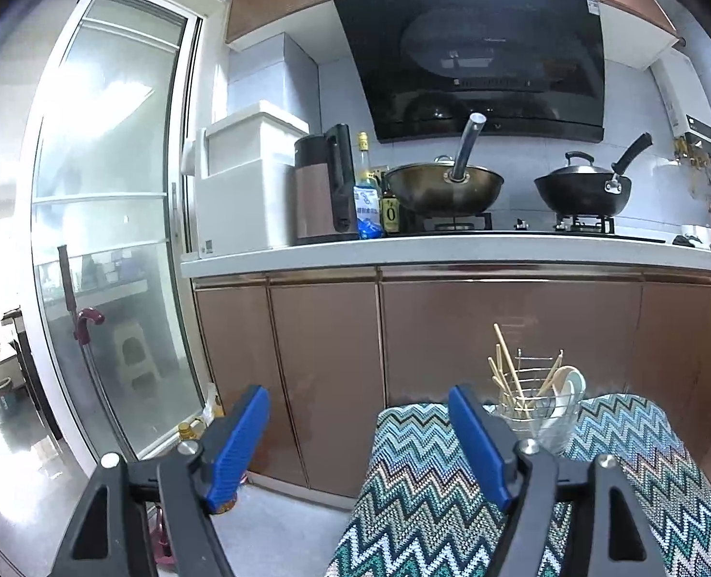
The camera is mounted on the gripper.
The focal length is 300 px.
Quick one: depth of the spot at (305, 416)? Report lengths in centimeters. 69.9cm
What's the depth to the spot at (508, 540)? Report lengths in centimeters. 4.1cm
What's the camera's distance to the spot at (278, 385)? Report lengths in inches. 27.8in
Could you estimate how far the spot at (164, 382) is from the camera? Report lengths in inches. 33.2in
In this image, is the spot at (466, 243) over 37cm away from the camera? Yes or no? yes
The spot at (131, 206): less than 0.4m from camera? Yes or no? no
